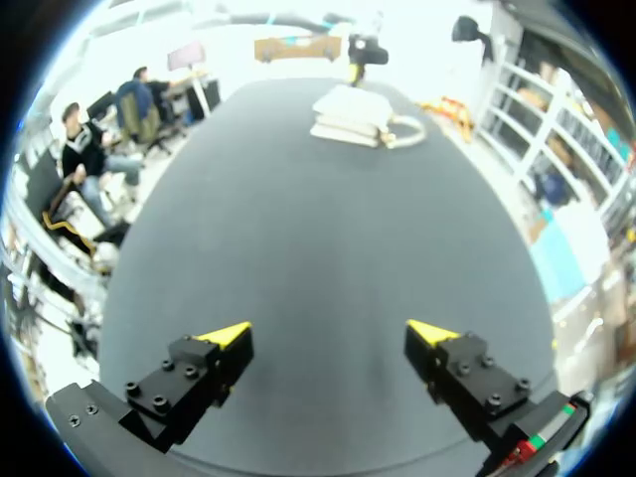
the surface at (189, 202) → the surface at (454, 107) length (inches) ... 142.5
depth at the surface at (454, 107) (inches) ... 90.6
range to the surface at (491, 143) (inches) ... 91.0
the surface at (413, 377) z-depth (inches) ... 6.4
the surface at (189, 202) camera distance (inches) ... 10.4
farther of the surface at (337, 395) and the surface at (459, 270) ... surface at (459, 270)
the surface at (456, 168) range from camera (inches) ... 14.5
